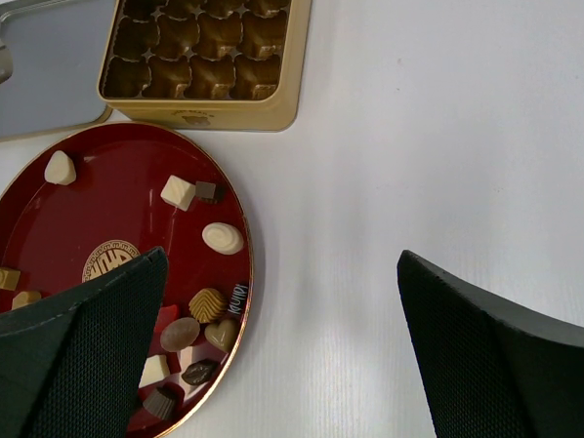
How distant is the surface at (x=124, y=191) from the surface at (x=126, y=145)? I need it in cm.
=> 5.0cm
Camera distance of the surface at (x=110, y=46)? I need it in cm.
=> 35.8cm
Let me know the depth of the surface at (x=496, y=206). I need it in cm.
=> 30.8cm
